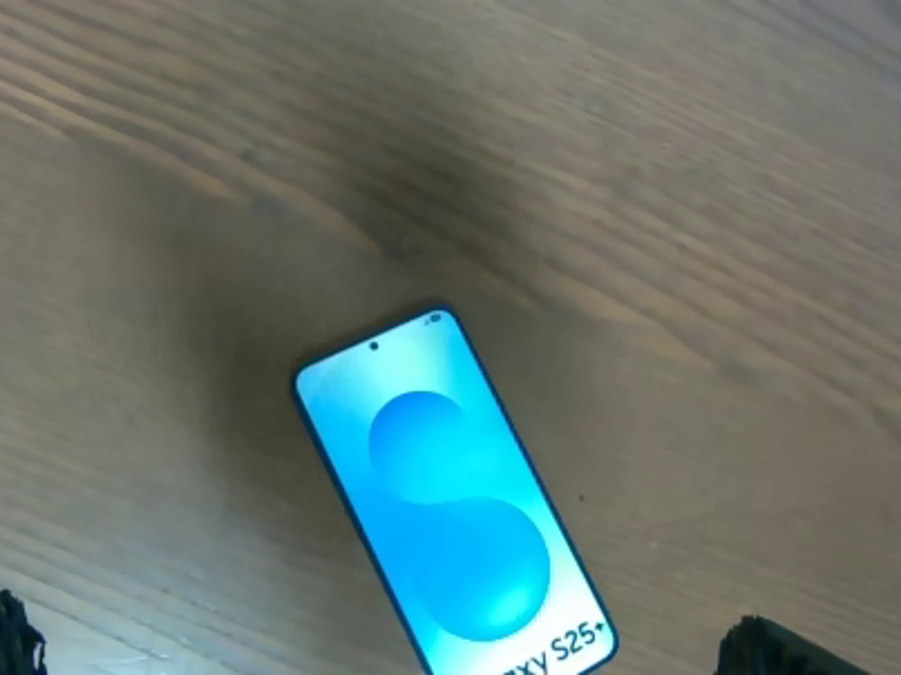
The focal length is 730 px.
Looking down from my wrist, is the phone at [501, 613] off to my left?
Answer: nope
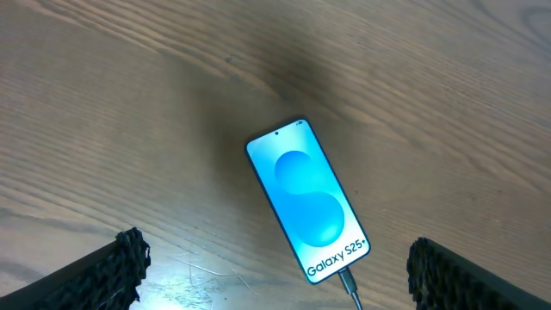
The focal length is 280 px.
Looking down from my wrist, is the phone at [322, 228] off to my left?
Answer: nope
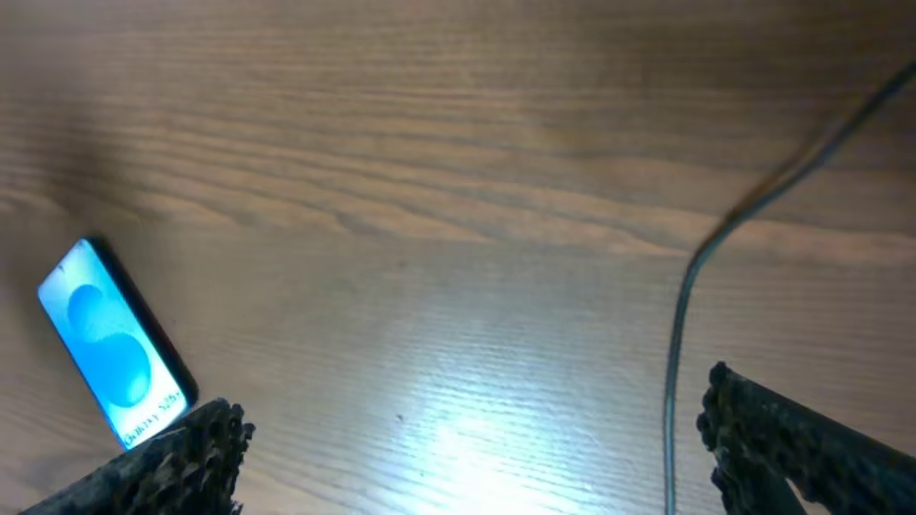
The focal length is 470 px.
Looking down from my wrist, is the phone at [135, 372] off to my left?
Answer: yep
